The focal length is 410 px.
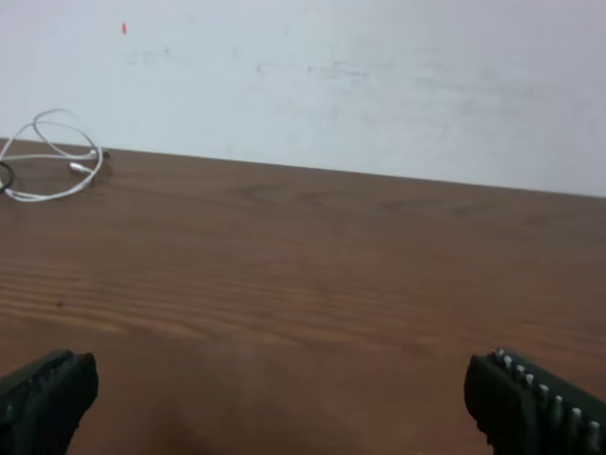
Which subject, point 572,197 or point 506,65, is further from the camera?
point 572,197

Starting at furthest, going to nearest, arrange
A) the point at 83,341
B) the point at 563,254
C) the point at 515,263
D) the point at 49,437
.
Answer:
the point at 563,254 > the point at 515,263 > the point at 83,341 > the point at 49,437

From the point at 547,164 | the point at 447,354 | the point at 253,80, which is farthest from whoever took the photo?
the point at 547,164

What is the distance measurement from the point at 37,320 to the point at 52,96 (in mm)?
388

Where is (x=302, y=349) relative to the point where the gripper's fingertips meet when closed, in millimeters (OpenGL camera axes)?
(4, -60, -220)

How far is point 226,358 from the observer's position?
29.8 centimetres

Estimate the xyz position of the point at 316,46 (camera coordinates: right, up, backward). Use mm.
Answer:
(17, 236, -535)

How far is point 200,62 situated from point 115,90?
0.126 metres

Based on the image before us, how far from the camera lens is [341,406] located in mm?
277

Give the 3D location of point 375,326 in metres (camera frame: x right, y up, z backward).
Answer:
(0.060, -0.083, -0.347)

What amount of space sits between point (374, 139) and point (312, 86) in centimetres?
11.8

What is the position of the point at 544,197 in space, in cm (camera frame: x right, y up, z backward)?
(36.6, 4.5, -63.5)

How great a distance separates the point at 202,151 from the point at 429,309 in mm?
394

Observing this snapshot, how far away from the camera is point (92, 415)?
245mm

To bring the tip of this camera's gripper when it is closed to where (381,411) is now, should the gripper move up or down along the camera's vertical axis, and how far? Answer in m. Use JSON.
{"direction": "down", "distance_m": 0.090}

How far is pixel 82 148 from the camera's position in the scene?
1.887ft

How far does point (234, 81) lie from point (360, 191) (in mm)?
228

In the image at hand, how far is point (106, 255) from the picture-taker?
37.9cm

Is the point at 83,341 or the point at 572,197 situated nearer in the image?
the point at 83,341

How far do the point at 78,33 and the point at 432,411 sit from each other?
0.584 meters

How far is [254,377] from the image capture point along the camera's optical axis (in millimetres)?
287

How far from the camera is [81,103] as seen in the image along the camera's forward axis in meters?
0.559

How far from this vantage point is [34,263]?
355mm

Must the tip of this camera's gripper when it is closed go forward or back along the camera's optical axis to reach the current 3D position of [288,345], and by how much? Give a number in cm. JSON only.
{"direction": "forward", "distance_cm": 22.0}

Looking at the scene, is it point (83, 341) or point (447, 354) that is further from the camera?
point (447, 354)

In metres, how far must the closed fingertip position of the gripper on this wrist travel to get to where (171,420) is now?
0.194

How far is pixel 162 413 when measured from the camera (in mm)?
253
